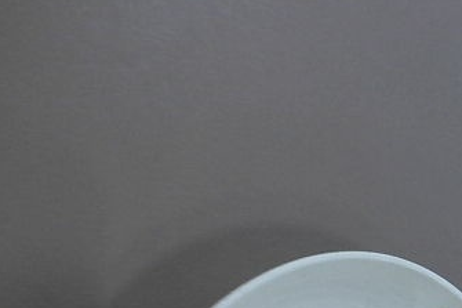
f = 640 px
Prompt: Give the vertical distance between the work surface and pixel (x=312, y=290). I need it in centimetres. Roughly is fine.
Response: 2 centimetres.

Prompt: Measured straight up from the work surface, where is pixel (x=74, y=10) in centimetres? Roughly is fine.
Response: 0 centimetres.

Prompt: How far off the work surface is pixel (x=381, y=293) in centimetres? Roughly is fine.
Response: 2 centimetres.

